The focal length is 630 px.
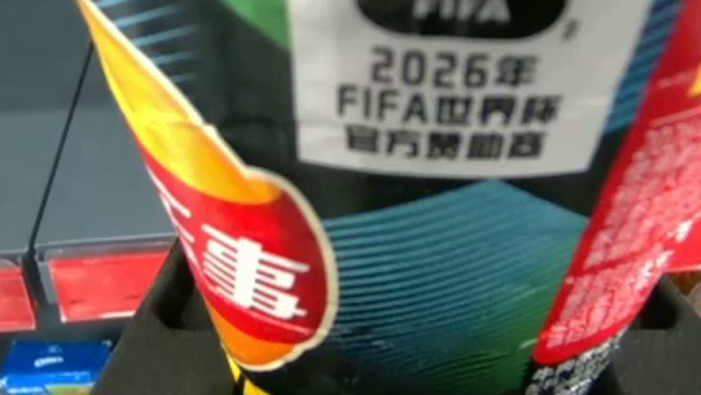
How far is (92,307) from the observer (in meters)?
0.373

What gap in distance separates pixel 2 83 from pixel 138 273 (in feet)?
0.605

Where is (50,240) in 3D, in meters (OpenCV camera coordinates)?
(-0.164, 0.023, 0.343)

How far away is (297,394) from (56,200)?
1.079 ft

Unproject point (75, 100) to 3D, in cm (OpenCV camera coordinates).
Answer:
(-18.3, -6.5, 41.2)

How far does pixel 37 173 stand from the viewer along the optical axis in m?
0.373

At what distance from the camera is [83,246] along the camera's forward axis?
0.342 m

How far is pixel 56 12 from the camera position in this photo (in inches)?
18.64

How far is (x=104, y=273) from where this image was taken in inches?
14.03

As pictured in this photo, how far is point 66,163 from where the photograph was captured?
0.375 m

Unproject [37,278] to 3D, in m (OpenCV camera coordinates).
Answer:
(-0.181, 0.047, 0.363)

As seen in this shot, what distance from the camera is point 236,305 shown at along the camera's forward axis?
2.63 inches

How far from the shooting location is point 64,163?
0.375 meters

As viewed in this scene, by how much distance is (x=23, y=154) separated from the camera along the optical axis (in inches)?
15.14
